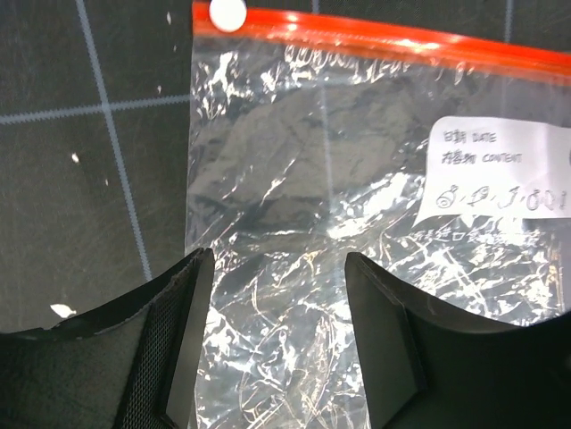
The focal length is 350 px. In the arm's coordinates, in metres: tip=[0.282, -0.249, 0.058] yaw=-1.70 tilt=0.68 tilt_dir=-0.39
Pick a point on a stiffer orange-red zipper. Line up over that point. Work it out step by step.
Stiffer orange-red zipper: at (368, 39)
Where the gripper would land: (262, 231)
Error right in the picture ≈ 0.054 m
Error up in the picture ≈ 0.099 m
Picture right, in the arm's axes = (cos(yaw), sin(yaw)) = (cos(-1.70), sin(-1.70)) = (-0.129, -0.992)
Picture up, in the arm's axes = (-sin(yaw), cos(yaw)) = (0.992, -0.129)
Move = error right · picture right + error up · picture up = 0.054 · (-0.129, -0.992) + 0.099 · (0.992, -0.129) = (0.091, -0.066) m
Target = tip + move = (0.282, -0.249) + (0.091, -0.066) = (0.373, -0.315) m
Length of the move = √(0.091² + (-0.066)²) = 0.112 m
Lined up before the move (within 0.02 m)? 0.112 ≥ 0.02, so no
